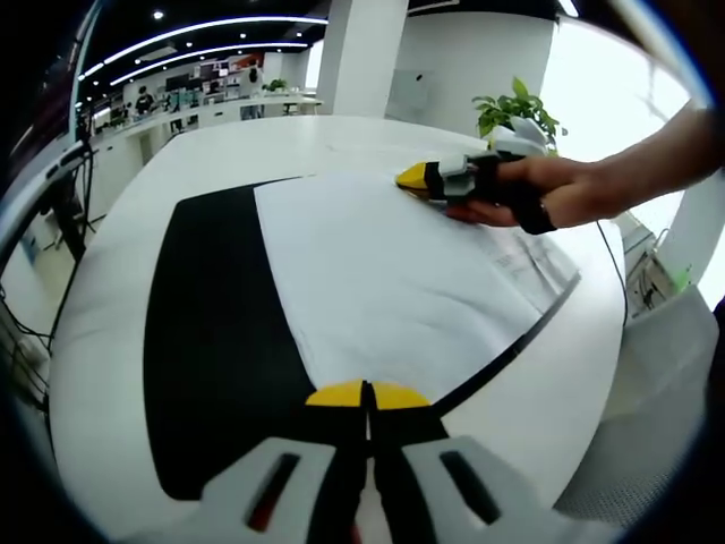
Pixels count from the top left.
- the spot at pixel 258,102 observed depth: 166 cm
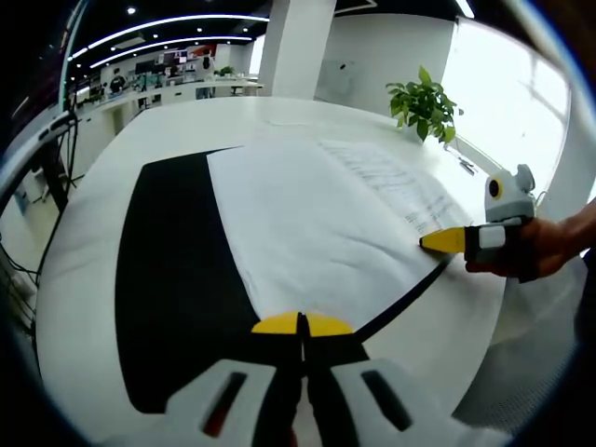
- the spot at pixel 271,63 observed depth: 205 cm
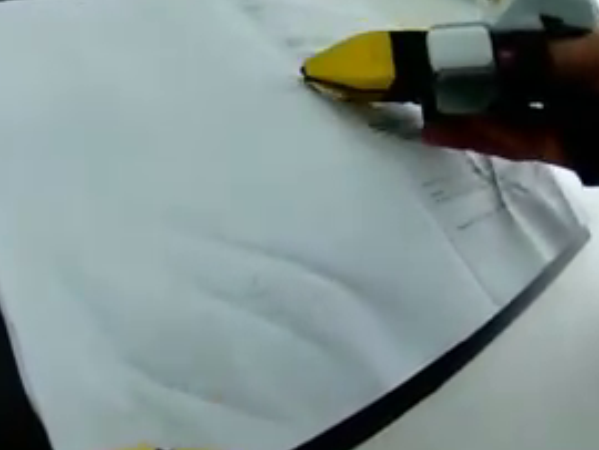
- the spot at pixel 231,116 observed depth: 22 cm
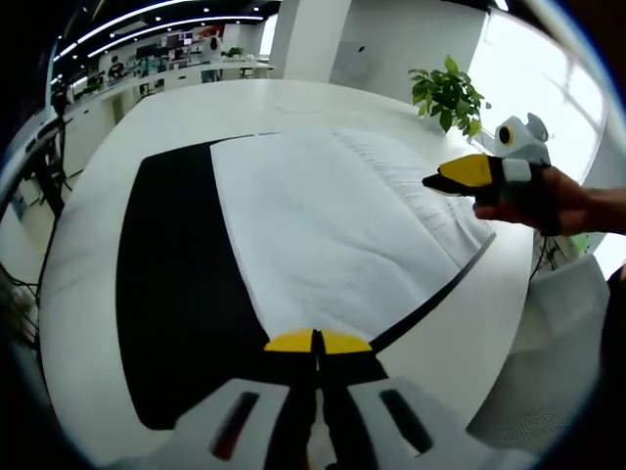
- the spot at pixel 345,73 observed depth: 256 cm
